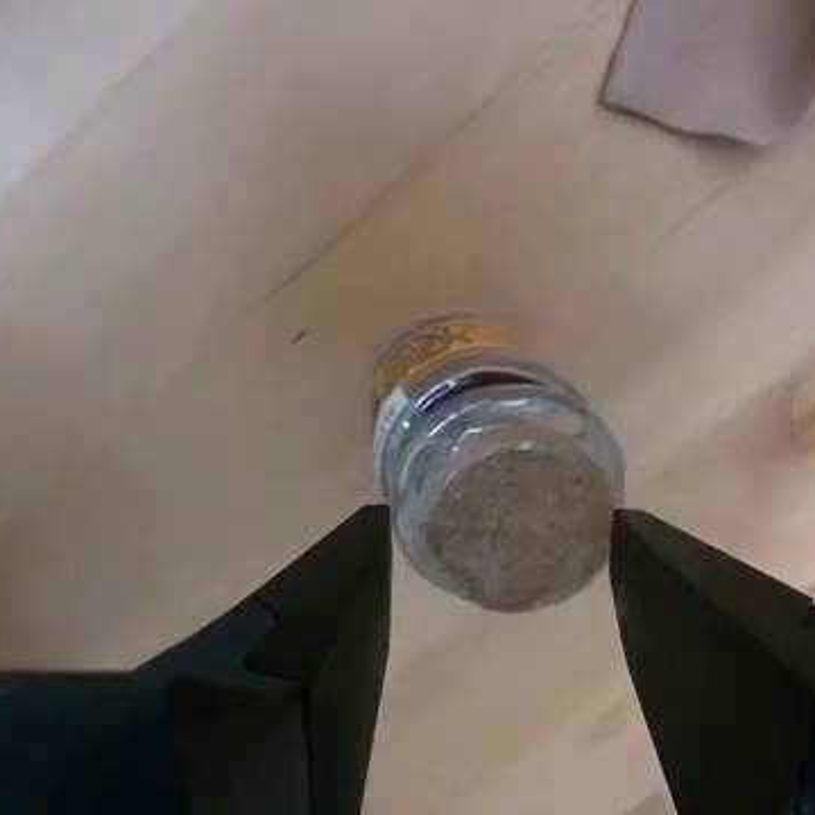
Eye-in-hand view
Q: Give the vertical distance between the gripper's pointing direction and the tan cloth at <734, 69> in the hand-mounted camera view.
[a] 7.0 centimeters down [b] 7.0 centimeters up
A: b
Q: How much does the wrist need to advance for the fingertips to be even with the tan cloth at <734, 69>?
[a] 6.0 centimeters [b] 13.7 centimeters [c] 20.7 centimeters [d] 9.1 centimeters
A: a
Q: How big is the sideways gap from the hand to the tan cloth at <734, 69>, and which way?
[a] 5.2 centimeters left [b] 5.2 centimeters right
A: b
